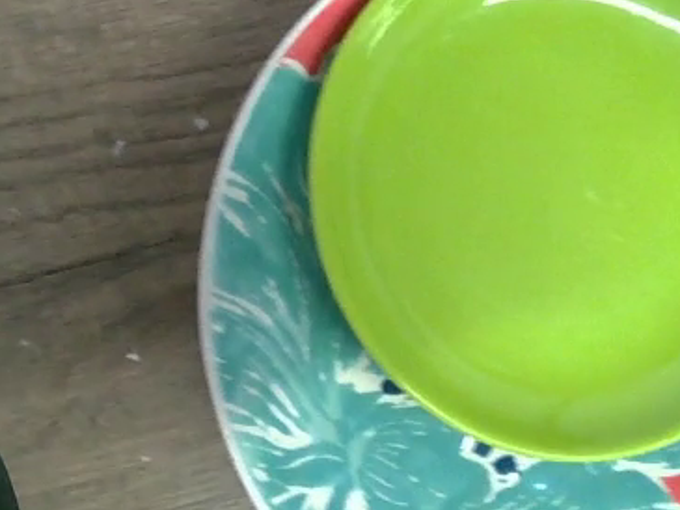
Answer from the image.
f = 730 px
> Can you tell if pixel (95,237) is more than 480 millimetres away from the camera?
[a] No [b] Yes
a
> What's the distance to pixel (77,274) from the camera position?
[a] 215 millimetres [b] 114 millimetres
a
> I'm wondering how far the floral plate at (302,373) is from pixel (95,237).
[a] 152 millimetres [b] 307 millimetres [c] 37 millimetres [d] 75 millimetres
d
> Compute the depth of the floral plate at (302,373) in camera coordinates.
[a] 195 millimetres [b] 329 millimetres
a
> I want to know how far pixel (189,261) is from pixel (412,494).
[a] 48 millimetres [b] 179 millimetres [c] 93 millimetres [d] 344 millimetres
c
